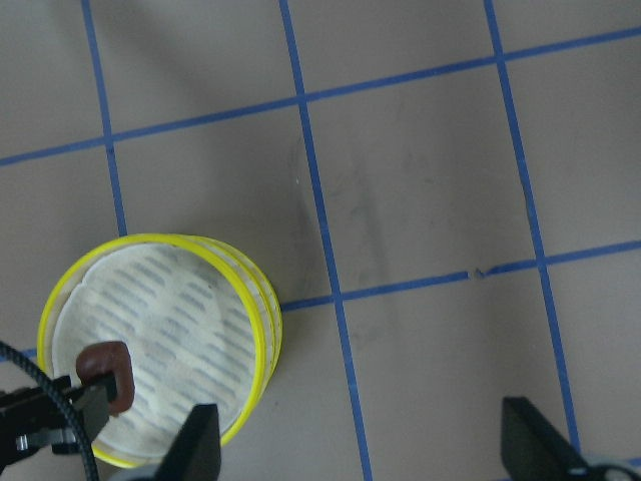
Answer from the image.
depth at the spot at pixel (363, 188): 551 mm
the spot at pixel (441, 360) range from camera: 540 mm
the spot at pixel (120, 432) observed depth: 462 mm
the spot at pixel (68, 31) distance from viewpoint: 577 mm
